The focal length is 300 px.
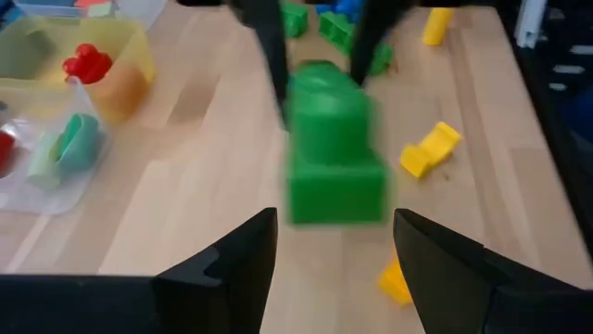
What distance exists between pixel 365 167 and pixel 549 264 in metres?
0.294

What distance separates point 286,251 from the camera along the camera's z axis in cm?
29.5

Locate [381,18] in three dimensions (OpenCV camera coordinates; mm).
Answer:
(41, -76, 150)

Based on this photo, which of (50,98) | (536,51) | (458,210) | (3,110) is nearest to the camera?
(458,210)

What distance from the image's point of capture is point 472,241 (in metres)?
0.077

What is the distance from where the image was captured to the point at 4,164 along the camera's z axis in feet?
1.180

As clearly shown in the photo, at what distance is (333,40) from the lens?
1.495 feet

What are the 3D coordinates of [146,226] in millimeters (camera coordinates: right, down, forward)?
(-161, 60, 315)

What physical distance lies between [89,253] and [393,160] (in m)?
0.338

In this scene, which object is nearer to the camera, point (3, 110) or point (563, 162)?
point (563, 162)

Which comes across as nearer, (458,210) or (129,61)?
(458,210)

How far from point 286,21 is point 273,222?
43.5 cm

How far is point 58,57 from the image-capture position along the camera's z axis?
0.454 meters

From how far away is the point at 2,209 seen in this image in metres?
0.331

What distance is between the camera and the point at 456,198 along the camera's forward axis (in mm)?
318

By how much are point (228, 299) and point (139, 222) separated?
0.303m

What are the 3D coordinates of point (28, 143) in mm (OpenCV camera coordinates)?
(-346, -34, 379)

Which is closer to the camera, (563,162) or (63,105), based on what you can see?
(563,162)

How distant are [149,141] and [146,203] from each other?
0.289ft

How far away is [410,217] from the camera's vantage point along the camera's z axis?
0.310ft

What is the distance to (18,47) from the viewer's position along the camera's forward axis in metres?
0.412

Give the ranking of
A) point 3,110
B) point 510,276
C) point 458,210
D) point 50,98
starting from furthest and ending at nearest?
point 3,110 → point 50,98 → point 458,210 → point 510,276

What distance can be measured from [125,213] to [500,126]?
0.450 m
